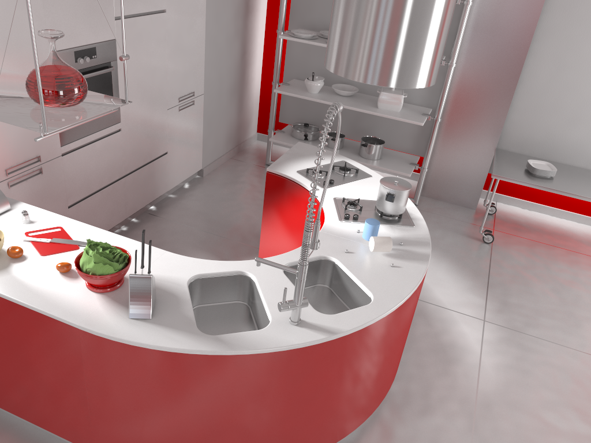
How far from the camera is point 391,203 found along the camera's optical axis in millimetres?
2976

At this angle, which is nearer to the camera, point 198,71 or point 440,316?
point 440,316

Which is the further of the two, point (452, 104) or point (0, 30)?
point (452, 104)

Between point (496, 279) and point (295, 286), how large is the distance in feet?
8.95

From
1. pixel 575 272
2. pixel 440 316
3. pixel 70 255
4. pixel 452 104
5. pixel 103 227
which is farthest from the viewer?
pixel 452 104

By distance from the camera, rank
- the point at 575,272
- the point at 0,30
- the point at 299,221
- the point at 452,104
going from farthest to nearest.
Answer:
1. the point at 452,104
2. the point at 575,272
3. the point at 299,221
4. the point at 0,30

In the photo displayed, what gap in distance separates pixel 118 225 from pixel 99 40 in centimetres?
150

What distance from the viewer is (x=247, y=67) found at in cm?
554

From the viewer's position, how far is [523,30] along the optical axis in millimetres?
4450

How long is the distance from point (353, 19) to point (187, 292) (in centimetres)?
157

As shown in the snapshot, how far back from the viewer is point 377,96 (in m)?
5.23

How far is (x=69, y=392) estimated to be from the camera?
2239mm

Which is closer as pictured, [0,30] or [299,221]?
[0,30]

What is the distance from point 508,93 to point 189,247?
10.5 ft

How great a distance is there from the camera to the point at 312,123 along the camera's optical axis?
5.50 metres

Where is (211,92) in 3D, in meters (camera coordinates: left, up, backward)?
(0.81, 1.25, -4.94)

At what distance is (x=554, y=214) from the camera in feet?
17.6

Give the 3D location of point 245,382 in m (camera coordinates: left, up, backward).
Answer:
(0.20, -0.65, -2.07)

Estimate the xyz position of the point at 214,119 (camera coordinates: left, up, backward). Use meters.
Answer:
(0.81, 1.03, -5.16)

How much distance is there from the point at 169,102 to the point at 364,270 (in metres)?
2.58

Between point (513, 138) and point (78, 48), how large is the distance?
12.7ft

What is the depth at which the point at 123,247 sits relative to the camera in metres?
2.49

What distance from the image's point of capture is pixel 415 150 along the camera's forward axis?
5.33 m
